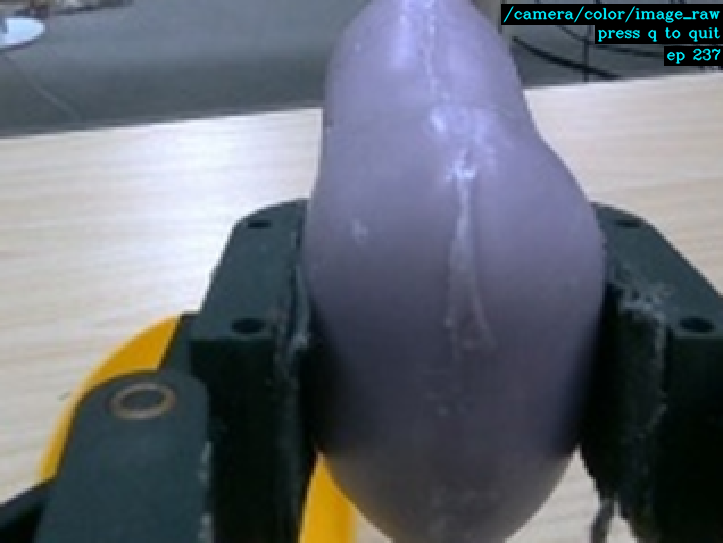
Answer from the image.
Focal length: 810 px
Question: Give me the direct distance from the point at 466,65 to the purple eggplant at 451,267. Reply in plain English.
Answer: The distance is about 0.03 m.

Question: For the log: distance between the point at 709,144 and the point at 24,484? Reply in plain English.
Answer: About 0.38 m, straight-line.

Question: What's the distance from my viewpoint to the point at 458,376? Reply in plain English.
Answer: Estimated at 0.07 m.

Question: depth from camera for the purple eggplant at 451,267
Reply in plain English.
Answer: About 0.07 m.

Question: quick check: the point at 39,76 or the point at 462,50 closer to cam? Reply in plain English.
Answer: It's the point at 462,50.

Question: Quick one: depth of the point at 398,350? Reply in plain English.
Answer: 0.08 m from the camera.

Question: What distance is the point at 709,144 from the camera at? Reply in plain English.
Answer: Around 0.45 m.

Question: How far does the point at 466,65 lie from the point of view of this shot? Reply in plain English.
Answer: The point at 466,65 sits about 0.09 m away.

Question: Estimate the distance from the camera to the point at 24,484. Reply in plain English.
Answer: 0.26 m or so.

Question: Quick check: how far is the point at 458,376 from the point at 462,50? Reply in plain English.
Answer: About 0.04 m apart.

